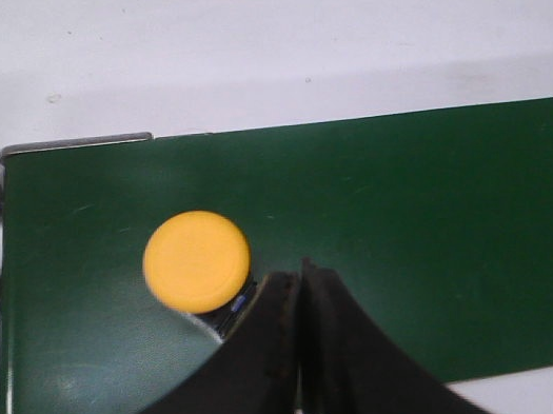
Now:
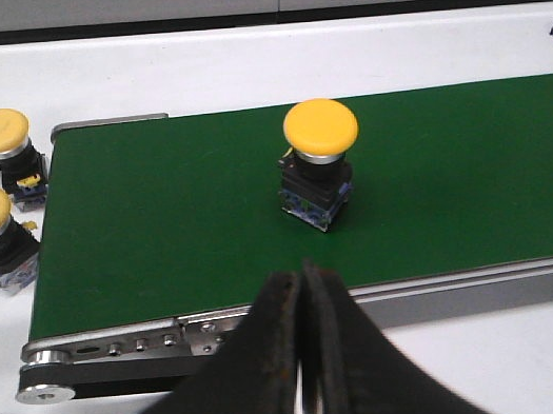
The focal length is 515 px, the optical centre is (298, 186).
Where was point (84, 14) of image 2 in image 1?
out of view
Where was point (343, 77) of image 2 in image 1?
[365, 44]
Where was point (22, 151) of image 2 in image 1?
out of view
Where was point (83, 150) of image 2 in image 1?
[43, 186]
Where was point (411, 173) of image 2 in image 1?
[452, 233]
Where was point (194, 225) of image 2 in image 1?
hidden
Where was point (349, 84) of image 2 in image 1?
[371, 56]
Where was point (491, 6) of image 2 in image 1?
out of view
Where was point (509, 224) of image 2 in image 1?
out of view
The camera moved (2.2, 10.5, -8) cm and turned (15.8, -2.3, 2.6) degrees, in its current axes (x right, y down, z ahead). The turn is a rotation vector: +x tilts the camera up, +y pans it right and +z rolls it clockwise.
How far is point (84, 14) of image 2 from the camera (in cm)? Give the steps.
In image 1: out of view, so can't triangulate
Depth ≈ 50.9 cm
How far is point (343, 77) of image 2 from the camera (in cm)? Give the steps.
In image 1: (365, 44)
Lens distortion: small
Without the rotation = (365, 44) rotated by (-15.8, 2.3, -2.6) degrees = (380, 186)
Parallax in y = 186 − 77 = 109 px
Pixels from centre = 186 − 186 = 0 px
Depth = (focal length × move down − pixels from centre × move ahead) ÷ parallax = (515 × 10.5 − 0 × (-8)) ÷ 109 = (5407.5 − 0) ÷ 109 = 5407.5 ÷ 109 = 49.6 cm
